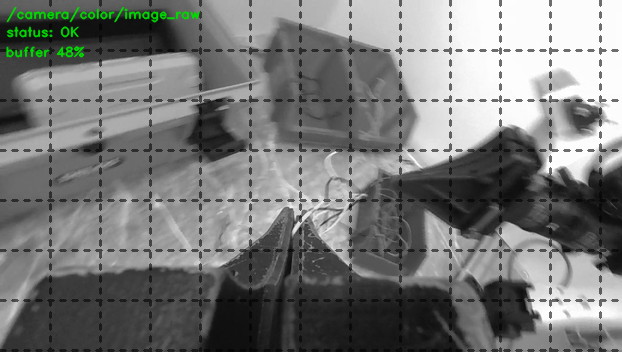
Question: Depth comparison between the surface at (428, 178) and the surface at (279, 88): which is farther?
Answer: surface at (279, 88)

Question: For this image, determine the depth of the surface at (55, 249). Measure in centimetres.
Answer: 38.5

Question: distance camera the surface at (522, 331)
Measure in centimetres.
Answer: 49.2

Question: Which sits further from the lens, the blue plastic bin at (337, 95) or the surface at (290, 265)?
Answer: blue plastic bin at (337, 95)

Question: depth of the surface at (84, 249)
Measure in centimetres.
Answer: 39.9

